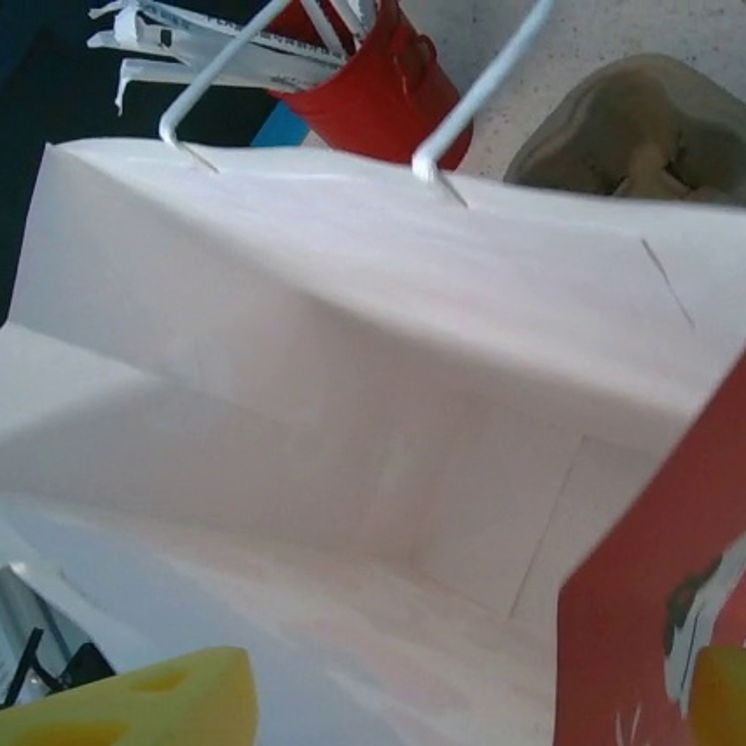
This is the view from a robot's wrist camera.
Which do the jaws come closer to, the red bucket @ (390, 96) or the bag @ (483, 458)?
Answer:
bag
